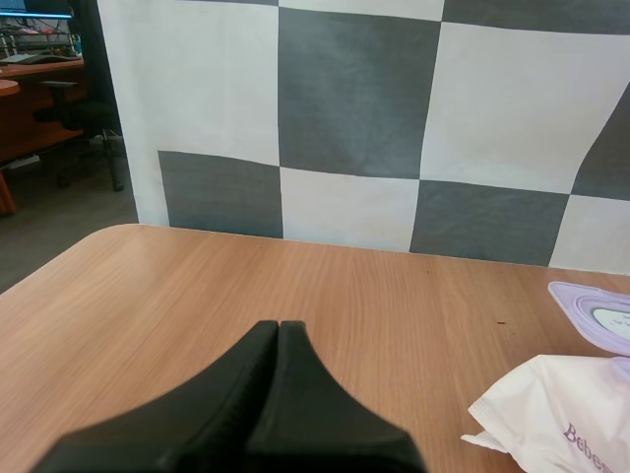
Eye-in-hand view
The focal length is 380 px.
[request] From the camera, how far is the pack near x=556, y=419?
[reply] It's 196 mm away.
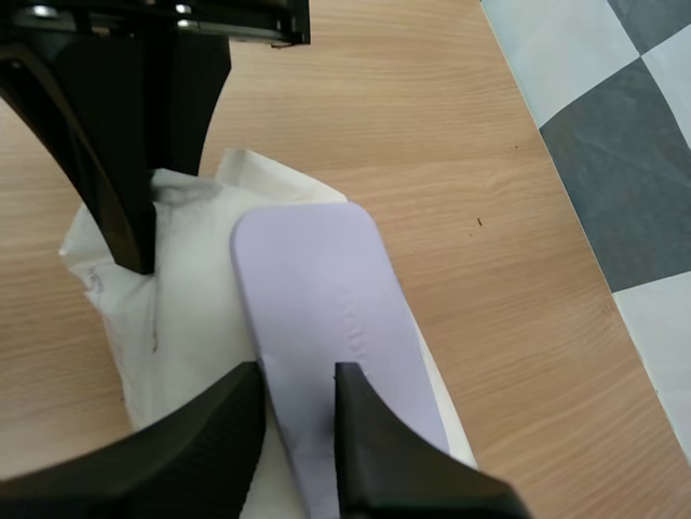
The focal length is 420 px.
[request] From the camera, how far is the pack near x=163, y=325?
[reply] It's 121 mm away.
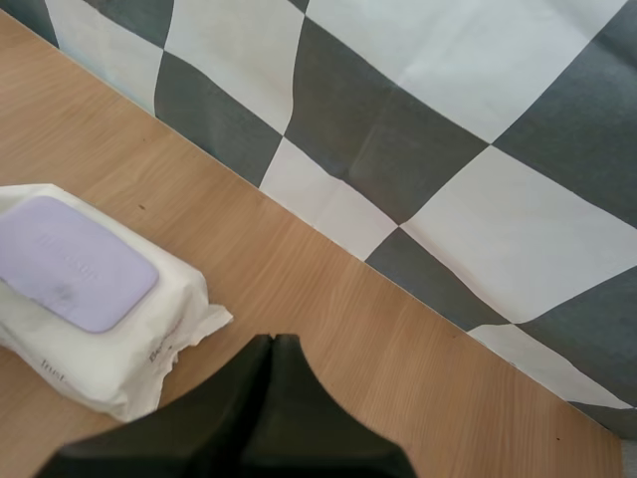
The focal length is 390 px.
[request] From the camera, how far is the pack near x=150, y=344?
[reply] It's 281 mm away.
